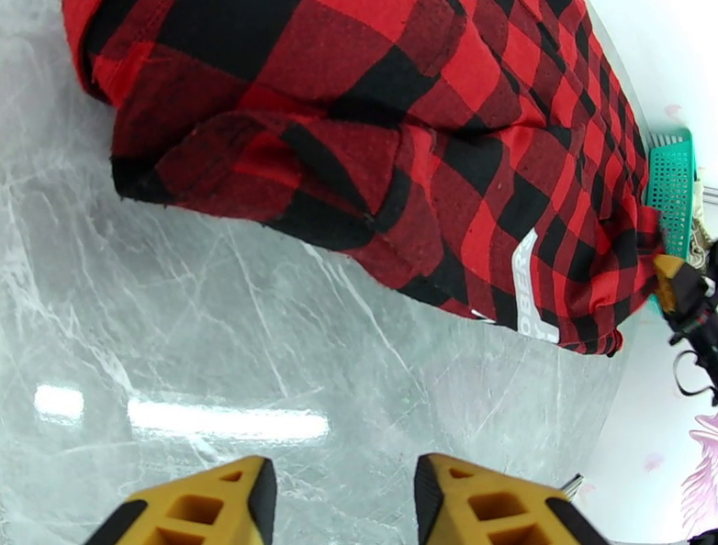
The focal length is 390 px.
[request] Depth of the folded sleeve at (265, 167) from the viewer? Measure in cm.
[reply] 10.8
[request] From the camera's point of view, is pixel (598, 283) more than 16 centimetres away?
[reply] yes
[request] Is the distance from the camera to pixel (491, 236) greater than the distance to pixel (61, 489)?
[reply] yes
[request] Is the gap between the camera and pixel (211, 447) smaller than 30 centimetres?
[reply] yes
